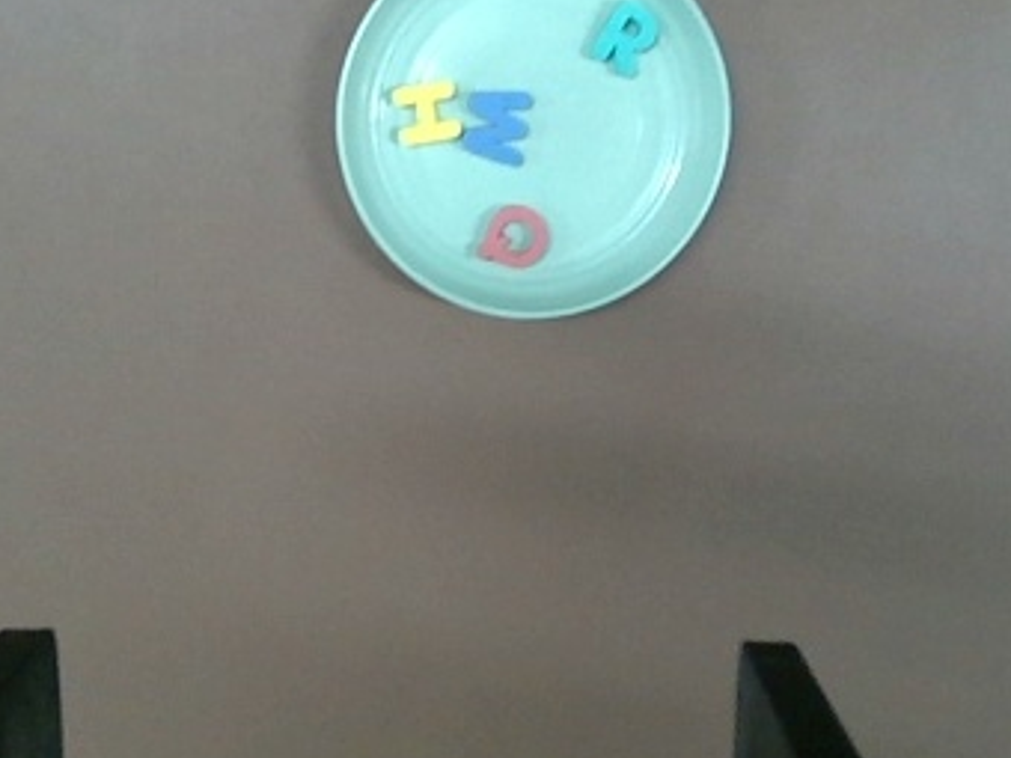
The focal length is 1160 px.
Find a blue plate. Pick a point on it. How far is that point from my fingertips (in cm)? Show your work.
Where the fingertips would meet: pixel (400, 698), depth ≈ 16.4 cm
Blue plate: pixel (533, 87), depth ≈ 59.9 cm
Ahead = object depth - fingertip depth = 59.9 - 16.4 = 43.5 cm
Right of the fingertips ≈ 4.2 cm
Down from the fingertips ≈ -15.3 cm
Total distance = √(ahead² + right² + down²) = √(43.5² + 4.2² + (-15.3)²) = 46.3 cm
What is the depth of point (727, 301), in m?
0.630
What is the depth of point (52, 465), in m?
0.611
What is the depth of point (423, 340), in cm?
61.8
